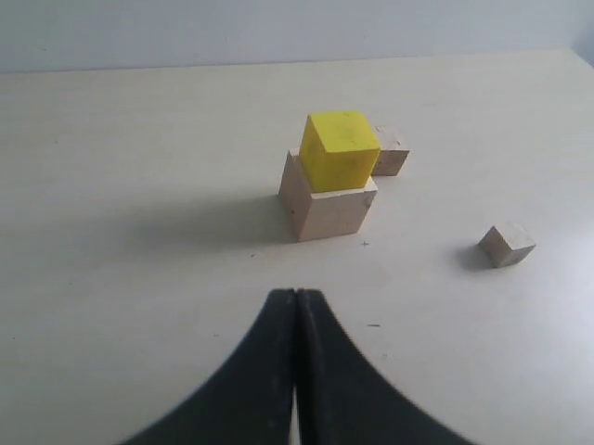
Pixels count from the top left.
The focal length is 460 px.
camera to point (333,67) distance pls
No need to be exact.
797 millimetres, roughly.
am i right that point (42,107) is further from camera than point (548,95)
No
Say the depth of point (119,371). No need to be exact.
Somewhere near 408 millimetres.
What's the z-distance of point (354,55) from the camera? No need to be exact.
The camera is 821 millimetres from point (354,55).
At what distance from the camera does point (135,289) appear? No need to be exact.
461 millimetres or so.
